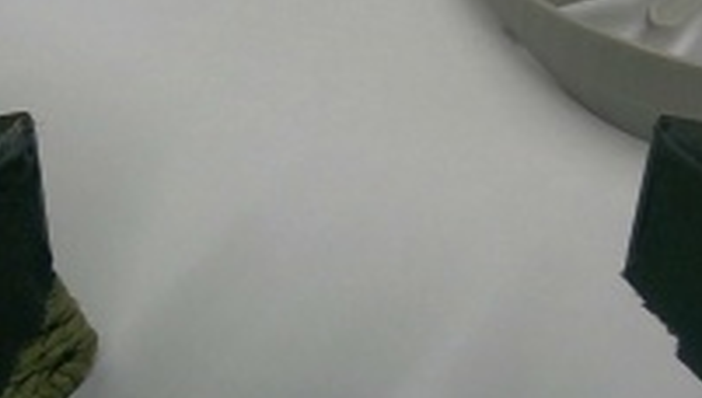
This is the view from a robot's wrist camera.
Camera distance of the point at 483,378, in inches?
6.4
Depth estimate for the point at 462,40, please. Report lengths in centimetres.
24.6
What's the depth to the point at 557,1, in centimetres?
25.0
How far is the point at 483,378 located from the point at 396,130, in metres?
0.081
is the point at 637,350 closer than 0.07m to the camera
No
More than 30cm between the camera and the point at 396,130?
No
